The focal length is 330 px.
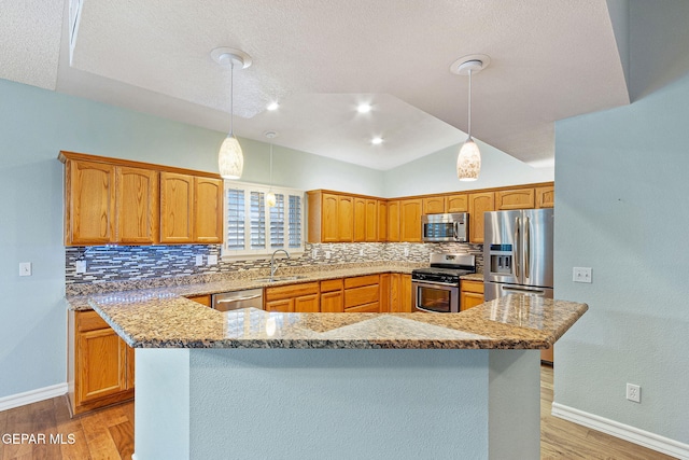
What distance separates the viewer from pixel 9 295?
8.86ft

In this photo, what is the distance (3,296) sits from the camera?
8.79ft

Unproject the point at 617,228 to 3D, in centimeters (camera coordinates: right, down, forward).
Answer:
(195, -1, 233)

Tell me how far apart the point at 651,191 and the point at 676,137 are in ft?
1.18

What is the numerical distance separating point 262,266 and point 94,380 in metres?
2.11

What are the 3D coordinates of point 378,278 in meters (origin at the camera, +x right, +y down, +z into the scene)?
(0.54, 0.77, 5.18)

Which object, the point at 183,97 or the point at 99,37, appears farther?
the point at 183,97

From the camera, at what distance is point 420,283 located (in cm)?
490

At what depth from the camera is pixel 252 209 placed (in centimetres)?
423

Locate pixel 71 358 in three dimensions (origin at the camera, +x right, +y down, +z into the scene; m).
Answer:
(-2.24, 1.05, 2.68)

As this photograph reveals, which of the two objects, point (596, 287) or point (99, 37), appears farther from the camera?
point (596, 287)

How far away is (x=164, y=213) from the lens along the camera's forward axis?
10.4 ft

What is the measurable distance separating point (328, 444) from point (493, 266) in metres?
3.29

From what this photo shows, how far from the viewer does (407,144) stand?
5070 millimetres

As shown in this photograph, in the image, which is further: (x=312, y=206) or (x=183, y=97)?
(x=312, y=206)

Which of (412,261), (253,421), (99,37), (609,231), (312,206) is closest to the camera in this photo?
(253,421)

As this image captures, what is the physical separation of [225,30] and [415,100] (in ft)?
4.21

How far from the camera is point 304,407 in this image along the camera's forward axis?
4.26 feet

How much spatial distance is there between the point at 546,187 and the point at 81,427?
516 centimetres

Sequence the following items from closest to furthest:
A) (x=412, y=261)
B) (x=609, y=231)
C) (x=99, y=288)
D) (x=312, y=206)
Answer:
(x=609, y=231) → (x=99, y=288) → (x=312, y=206) → (x=412, y=261)

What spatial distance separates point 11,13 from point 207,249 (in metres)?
2.42

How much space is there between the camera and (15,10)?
6.64ft

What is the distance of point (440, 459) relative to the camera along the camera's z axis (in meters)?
1.30
